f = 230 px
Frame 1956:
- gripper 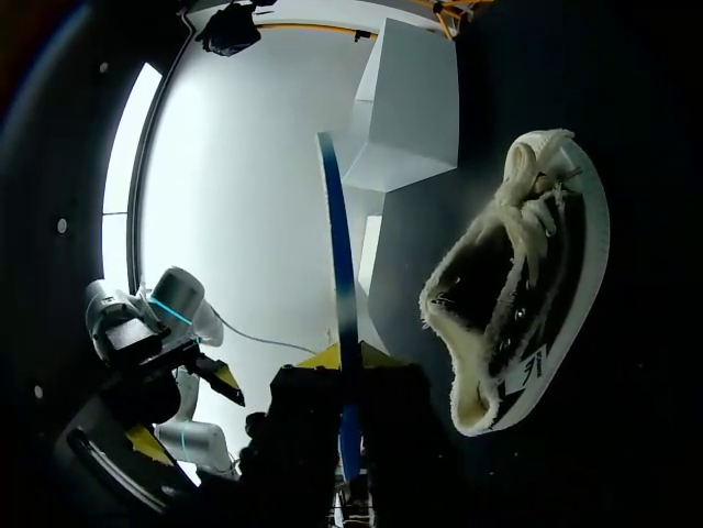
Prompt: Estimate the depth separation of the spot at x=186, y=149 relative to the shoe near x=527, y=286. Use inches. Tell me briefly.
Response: My estimate is 44 inches.

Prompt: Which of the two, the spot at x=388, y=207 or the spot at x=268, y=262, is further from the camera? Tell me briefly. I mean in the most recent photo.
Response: The spot at x=268, y=262 is more distant.

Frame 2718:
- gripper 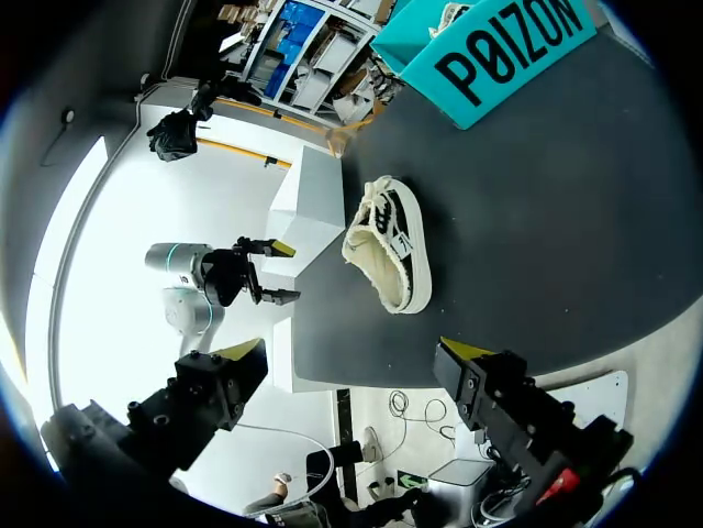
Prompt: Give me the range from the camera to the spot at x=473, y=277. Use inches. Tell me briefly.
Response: About 11 inches.

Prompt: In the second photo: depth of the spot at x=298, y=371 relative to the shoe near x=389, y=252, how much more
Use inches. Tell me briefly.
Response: The spot at x=298, y=371 is 16 inches farther back.

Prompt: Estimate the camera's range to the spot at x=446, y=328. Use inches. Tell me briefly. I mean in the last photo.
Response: 12 inches from the camera.

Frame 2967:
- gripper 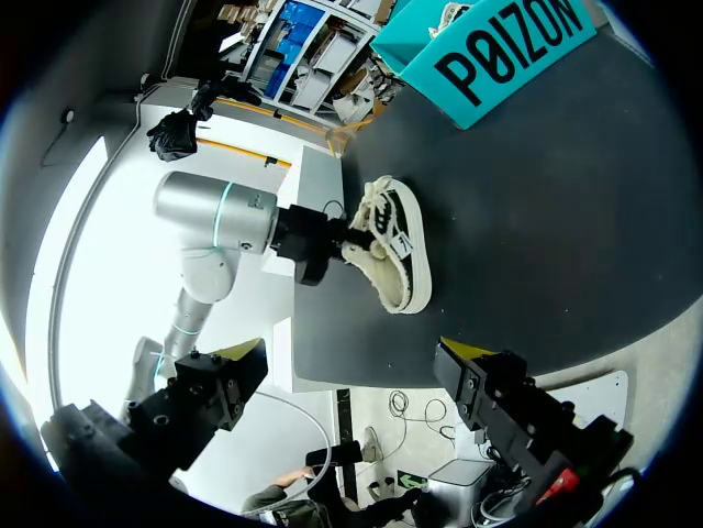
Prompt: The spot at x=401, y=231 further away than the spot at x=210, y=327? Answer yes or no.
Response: No.

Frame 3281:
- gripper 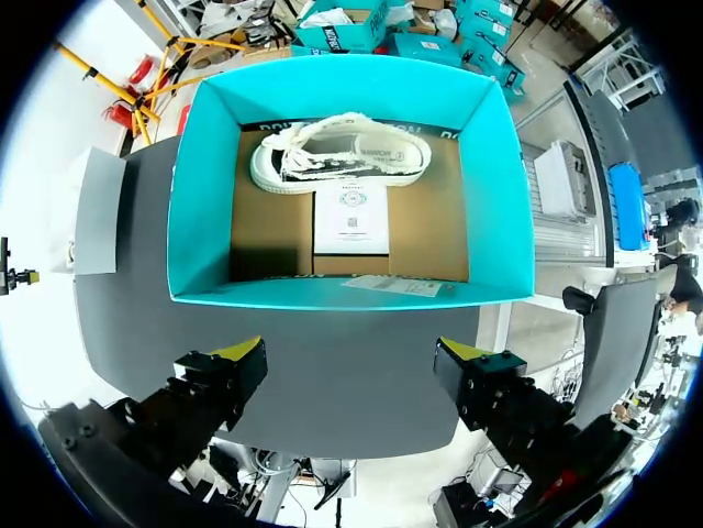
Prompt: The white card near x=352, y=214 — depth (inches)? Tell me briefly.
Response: Roughly 14 inches.

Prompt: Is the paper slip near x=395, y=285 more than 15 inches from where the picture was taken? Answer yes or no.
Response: No.

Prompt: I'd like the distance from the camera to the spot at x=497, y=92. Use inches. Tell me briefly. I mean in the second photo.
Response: The camera is 9 inches from the spot at x=497, y=92.

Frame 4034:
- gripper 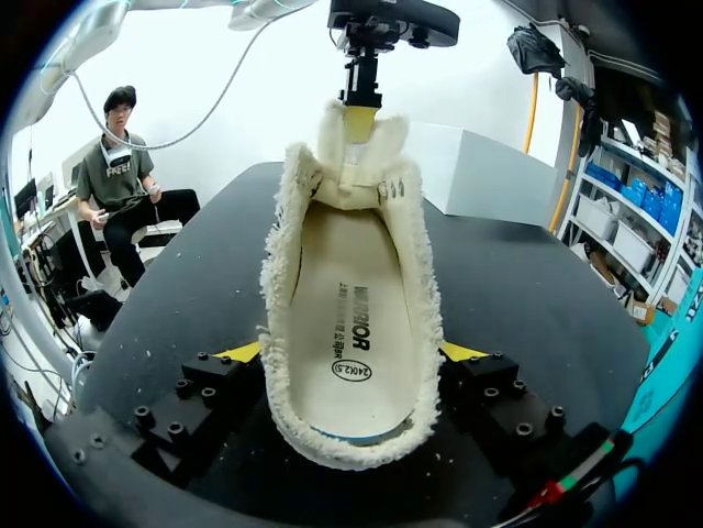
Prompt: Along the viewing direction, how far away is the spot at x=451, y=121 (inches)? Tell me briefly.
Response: Looks like 45 inches.

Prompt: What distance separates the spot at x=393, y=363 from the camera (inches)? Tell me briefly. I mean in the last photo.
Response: It's 4 inches away.

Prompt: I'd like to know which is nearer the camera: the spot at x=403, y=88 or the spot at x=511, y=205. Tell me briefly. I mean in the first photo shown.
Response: Looks like the spot at x=511, y=205.

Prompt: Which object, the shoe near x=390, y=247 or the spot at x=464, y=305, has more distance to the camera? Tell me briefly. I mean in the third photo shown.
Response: The shoe near x=390, y=247 is deeper.

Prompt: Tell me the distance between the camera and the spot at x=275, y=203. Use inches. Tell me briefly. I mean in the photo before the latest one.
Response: It's about 13 inches away.

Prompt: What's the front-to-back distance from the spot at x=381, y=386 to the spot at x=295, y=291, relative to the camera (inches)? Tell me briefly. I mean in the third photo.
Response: Estimated 18 inches.

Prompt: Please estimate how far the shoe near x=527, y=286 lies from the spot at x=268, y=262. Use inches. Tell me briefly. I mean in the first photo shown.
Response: Roughly 60 inches in a straight line.

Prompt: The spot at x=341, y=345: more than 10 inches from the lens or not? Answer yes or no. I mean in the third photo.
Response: Yes.

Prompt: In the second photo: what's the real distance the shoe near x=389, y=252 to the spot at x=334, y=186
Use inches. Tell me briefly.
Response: ~16 inches

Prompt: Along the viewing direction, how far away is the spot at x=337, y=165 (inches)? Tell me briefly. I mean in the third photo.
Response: About 28 inches.

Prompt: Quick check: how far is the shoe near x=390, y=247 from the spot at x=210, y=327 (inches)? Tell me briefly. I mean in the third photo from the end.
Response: Somewhere around 60 inches.

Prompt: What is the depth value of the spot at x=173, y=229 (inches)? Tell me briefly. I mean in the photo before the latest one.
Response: 8 inches or so.

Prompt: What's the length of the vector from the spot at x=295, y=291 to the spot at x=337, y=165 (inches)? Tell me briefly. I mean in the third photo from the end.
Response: Approximately 19 inches.

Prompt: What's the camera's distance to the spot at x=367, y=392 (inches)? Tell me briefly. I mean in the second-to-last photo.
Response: 14 inches.

